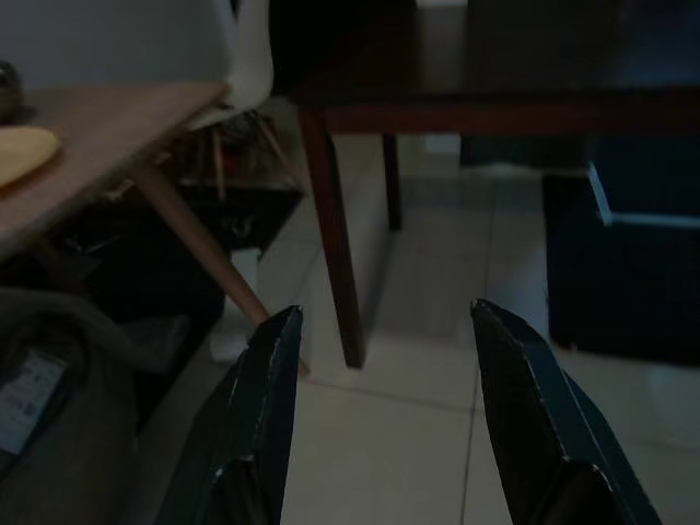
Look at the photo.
The distance from the camera to the light wooden table near (86, 152) is 55cm.
Comparing the point at (586, 479) and the point at (346, 384), the smaller distance from the camera belongs to the point at (586, 479).
From the lens, the point at (476, 22) is about 90cm away.
In the real scene, the point at (476, 22) and the light wooden table near (86, 152) are separated by 76cm, point to point.
The distance between the lens and the point at (489, 385) is 10cm.
Out of the point at (66, 163) and the point at (118, 396), closest to the camera is the point at (66, 163).
From the lens, the point at (195, 453) is about 7cm away.
The direct distance between the point at (346, 384) and the point at (195, 453) works out to 100cm.
